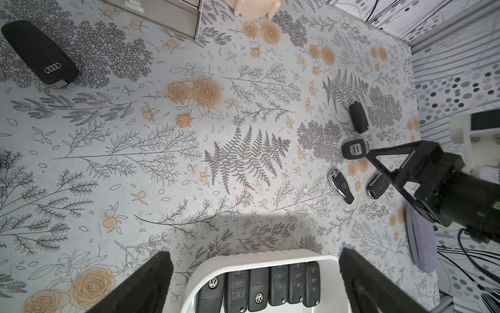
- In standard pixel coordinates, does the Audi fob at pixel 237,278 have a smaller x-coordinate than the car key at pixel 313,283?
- Yes.
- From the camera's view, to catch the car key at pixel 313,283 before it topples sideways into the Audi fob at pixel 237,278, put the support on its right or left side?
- Left.
